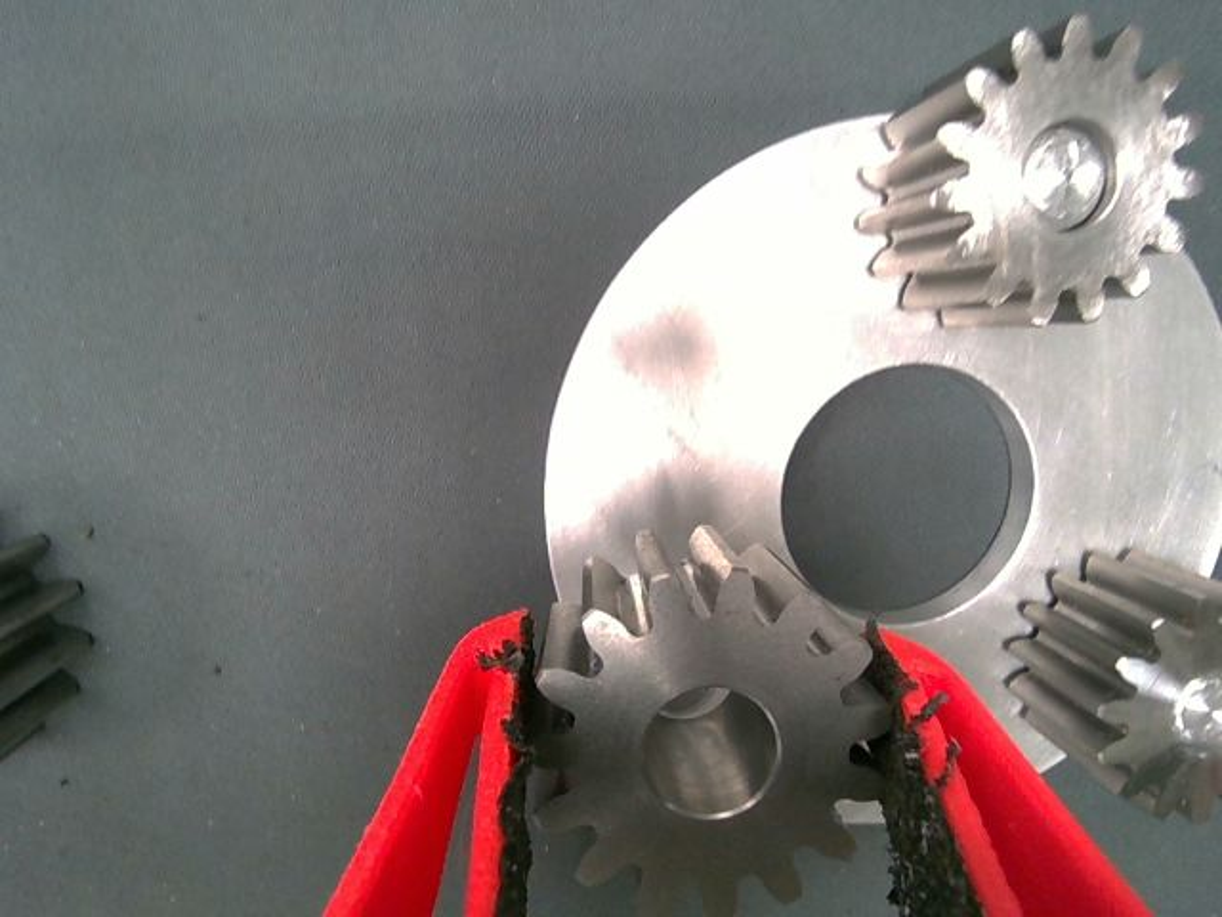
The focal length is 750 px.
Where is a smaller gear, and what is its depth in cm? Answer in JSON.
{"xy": [1121, 679], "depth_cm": 13.1}
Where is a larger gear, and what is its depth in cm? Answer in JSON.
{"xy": [711, 686], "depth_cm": 8.1}
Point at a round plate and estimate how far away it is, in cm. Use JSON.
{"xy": [749, 314], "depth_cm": 13.9}
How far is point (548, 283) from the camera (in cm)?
14.0
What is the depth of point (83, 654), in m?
0.143
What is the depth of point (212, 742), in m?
0.149
